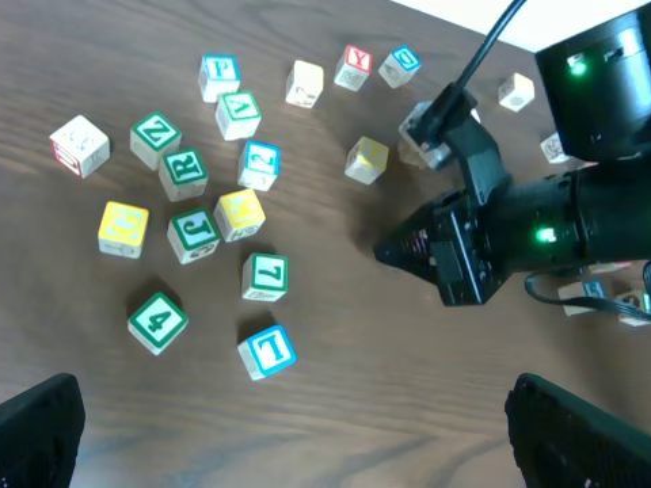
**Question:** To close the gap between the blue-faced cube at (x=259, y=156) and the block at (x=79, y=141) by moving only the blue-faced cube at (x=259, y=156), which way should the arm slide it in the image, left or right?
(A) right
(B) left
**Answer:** B

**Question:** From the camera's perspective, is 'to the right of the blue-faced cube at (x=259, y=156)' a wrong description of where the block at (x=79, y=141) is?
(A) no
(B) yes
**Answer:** B

